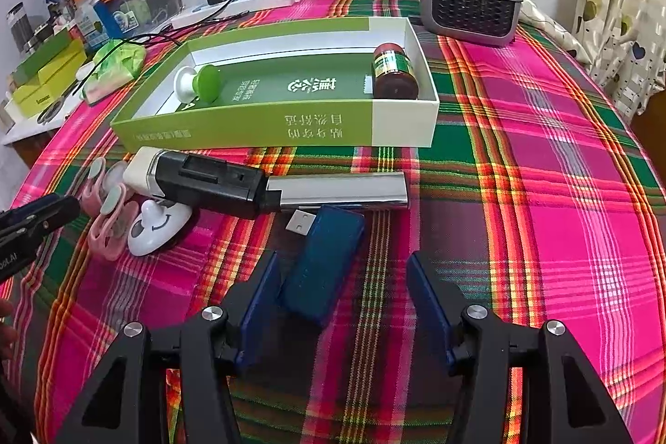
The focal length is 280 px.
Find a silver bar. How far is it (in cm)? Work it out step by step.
Location: (344, 191)
Opposite edges: (281, 192), (407, 188)
Apparent span = √((407 - 281)² + (192 - 188)²) = 126 px
Real span ≈ 6.4 cm
Depth = focal length · real span / apparent span = 280 · 6.4 / 126 = 14.2 cm
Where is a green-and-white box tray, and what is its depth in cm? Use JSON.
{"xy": [275, 126], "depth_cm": 16.3}
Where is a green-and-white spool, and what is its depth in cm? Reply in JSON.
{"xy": [201, 85], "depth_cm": 20.0}
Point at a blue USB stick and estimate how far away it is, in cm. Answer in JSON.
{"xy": [323, 269], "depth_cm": 11.3}
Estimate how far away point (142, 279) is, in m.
0.125
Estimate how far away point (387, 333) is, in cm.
10.6
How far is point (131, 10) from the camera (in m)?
0.438
